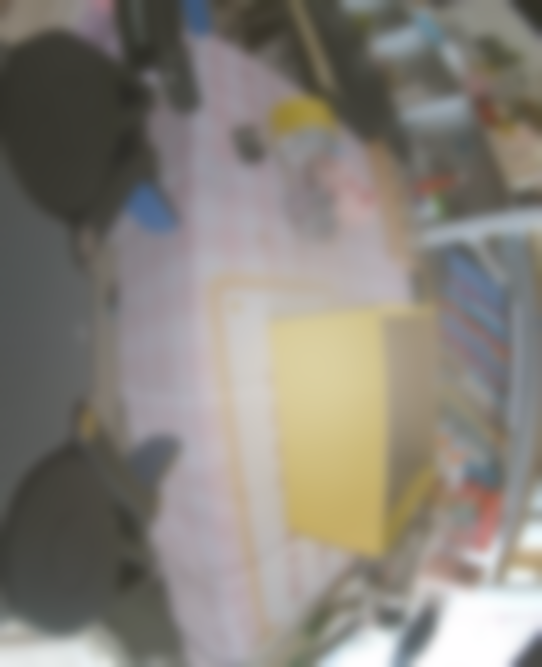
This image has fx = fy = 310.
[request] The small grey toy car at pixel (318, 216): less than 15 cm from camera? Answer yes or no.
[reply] no
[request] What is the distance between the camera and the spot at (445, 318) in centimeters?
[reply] approx. 68.5 cm
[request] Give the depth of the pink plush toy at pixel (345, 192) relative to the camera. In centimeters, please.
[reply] approx. 34.9 cm
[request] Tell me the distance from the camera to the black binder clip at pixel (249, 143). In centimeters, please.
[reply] approx. 29.4 cm
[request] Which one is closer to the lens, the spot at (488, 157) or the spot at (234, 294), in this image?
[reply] the spot at (234, 294)
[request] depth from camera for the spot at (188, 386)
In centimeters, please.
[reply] approx. 25.6 cm
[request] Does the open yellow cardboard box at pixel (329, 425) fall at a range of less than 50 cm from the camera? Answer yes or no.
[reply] yes
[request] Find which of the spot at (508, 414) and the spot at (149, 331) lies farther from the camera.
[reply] the spot at (508, 414)
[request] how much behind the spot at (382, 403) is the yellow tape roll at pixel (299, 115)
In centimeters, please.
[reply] approx. 5.4 cm
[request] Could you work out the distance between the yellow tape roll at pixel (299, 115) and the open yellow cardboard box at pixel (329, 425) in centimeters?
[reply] approx. 32.9 cm
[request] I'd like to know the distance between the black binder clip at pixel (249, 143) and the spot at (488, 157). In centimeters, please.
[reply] approx. 89.4 cm
